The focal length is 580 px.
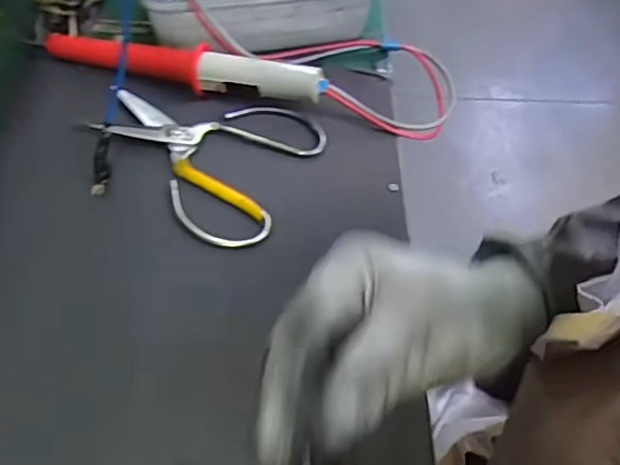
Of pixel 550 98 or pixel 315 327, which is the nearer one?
pixel 315 327

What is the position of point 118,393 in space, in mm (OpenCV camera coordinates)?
(-124, 104, 376)

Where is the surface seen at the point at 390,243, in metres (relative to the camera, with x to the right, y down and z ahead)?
(0.036, 0.005, 0.260)

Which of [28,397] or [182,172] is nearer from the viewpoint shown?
[28,397]

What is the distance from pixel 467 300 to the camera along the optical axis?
25.6 centimetres

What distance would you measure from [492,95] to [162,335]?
4.771ft

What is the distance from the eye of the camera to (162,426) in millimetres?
360

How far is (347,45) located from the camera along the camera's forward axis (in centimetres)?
57.6

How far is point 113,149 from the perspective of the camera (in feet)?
1.564

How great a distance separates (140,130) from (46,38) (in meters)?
0.149

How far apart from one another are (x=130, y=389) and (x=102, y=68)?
299mm

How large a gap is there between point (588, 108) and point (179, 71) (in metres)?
1.452

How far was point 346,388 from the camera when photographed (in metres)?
0.210

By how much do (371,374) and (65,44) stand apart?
1.491 feet

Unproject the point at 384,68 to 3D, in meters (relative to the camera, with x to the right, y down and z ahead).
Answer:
(0.072, -0.160, 0.570)

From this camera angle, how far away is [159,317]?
39.5 cm

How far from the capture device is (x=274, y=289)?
42.0 centimetres

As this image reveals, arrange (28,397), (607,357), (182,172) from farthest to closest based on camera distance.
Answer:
(182,172) > (28,397) > (607,357)

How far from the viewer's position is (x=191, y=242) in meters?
0.434

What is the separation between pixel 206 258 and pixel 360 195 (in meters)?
0.136

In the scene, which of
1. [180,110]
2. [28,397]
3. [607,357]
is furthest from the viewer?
[180,110]

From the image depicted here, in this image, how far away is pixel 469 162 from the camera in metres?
1.454
